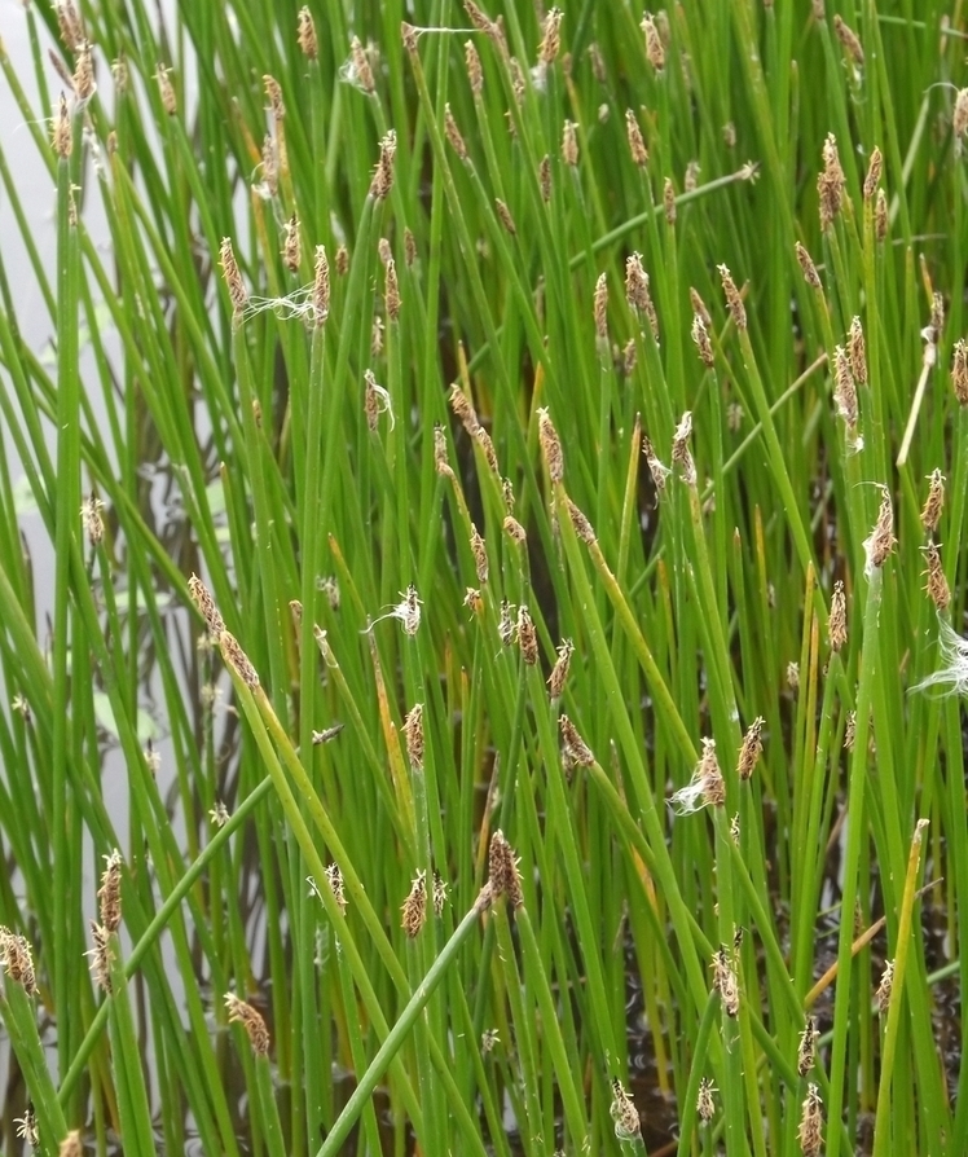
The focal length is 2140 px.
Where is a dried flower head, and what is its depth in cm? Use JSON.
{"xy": [831, 184], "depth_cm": 42.7}
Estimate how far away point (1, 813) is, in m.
0.527
